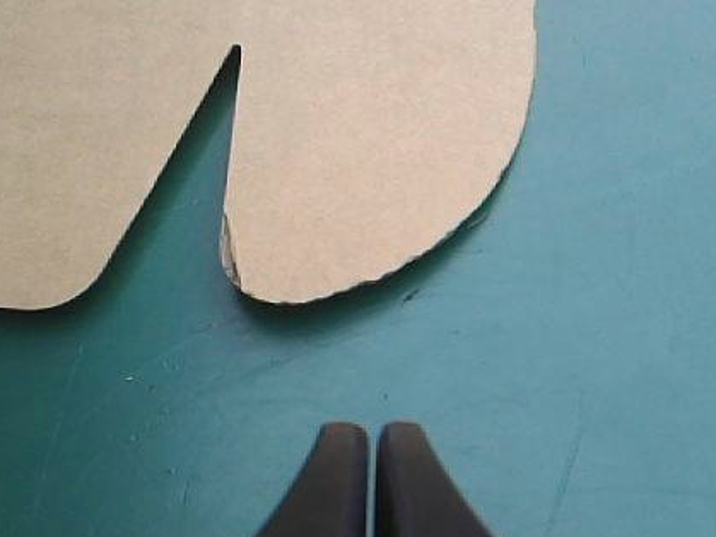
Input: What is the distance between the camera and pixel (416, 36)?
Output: 23.8 centimeters
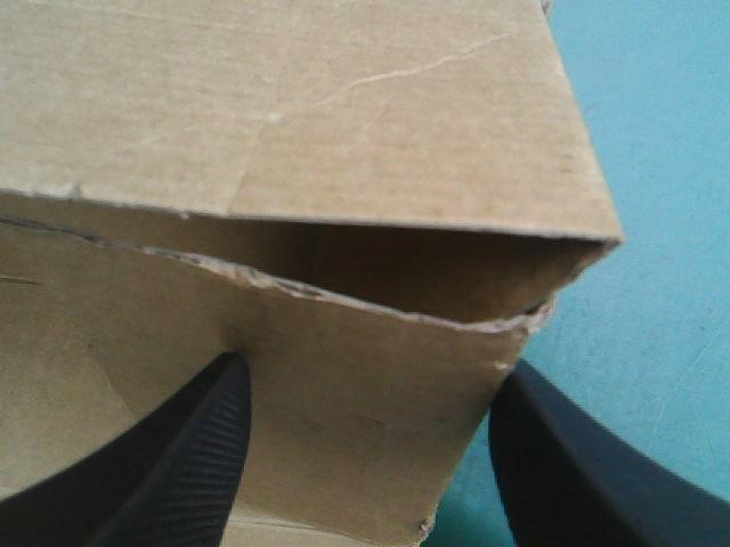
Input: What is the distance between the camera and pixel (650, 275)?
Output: 27.6 centimeters
